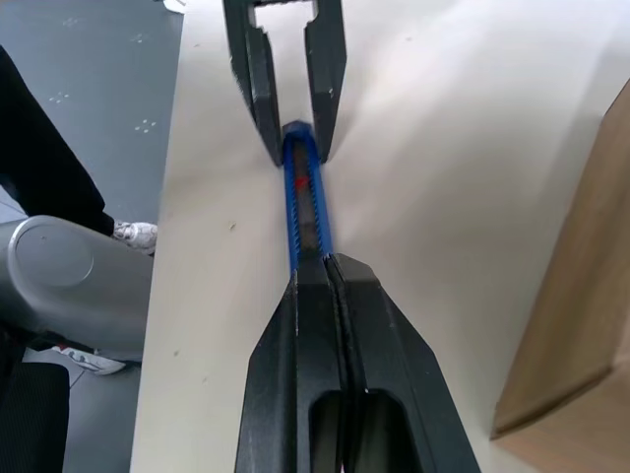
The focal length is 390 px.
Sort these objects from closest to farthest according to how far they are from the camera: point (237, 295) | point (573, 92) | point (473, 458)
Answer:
1. point (473, 458)
2. point (237, 295)
3. point (573, 92)

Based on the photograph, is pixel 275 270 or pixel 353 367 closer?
pixel 353 367

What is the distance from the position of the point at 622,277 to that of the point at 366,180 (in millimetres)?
100

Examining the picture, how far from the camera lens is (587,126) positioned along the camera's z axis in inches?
6.60

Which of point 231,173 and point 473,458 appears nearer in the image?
point 473,458

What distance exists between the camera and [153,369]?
118 millimetres

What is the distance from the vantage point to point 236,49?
14.0cm

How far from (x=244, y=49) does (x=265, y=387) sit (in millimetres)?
123

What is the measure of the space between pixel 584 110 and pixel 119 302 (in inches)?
13.66

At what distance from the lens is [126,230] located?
899 mm

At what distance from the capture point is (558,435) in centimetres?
8.4

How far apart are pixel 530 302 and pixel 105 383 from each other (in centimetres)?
87.1

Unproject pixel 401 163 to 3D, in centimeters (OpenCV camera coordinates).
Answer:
(3.9, -3.1, 16.5)

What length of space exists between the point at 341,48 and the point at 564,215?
10.4 centimetres

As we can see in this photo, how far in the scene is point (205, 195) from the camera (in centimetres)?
15.9

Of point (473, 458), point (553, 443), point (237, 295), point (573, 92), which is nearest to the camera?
point (473, 458)

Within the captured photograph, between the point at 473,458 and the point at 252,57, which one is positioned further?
the point at 252,57

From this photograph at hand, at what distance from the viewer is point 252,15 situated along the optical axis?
0.472ft

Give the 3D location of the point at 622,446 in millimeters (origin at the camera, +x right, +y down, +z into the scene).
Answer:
(62, 42, 76)

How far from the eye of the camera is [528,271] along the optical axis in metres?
0.130

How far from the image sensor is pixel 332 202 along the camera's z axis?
16.0cm

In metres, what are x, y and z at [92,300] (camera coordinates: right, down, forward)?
(-0.176, 0.052, 0.313)

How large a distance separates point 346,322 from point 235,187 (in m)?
0.105
